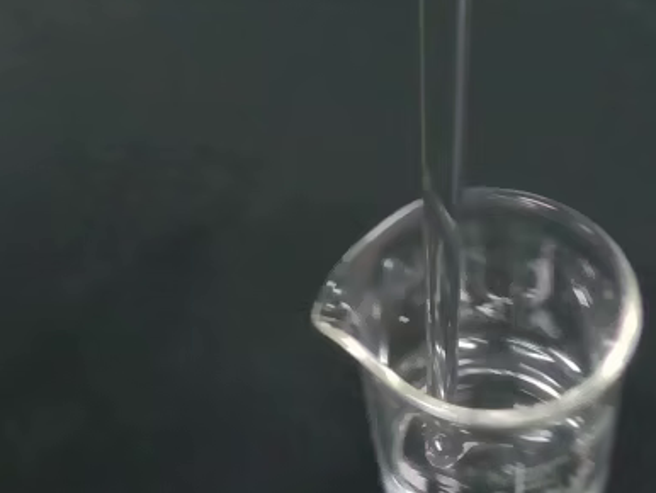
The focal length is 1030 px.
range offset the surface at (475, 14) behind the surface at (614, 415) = 0.190 m.
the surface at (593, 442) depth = 0.257 m.
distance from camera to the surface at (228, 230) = 0.393 m.
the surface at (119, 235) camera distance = 0.399 m.
